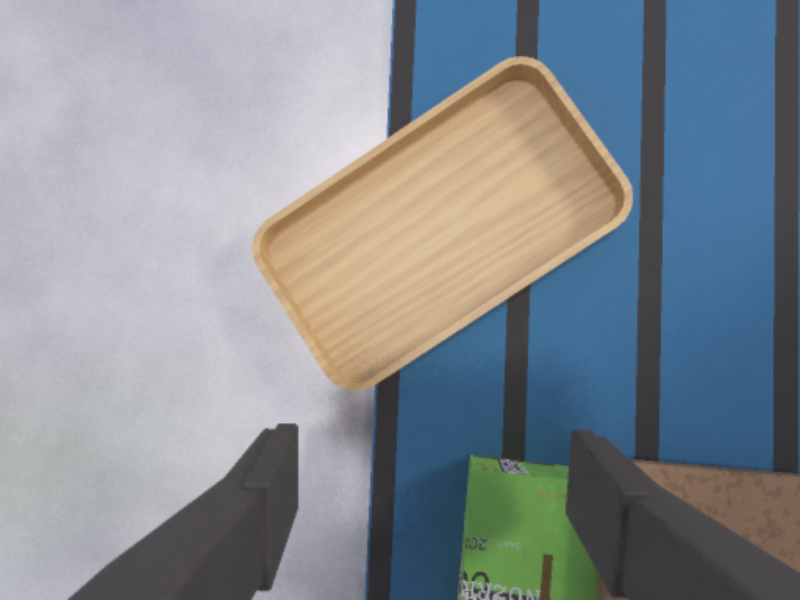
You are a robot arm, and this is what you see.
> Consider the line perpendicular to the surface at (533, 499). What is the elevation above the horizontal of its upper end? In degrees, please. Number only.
90
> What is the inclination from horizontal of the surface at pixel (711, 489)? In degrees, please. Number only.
9
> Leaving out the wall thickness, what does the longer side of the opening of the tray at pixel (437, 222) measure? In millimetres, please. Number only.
97
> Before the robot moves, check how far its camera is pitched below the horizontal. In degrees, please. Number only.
84
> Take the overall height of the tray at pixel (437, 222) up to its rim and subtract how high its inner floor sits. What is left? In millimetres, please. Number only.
8
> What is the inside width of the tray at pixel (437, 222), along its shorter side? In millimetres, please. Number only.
53
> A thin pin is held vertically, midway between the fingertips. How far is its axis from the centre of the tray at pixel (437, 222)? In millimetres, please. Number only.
64
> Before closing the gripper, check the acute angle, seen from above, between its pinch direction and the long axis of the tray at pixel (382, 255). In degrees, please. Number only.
34
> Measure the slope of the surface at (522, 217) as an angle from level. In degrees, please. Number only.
0
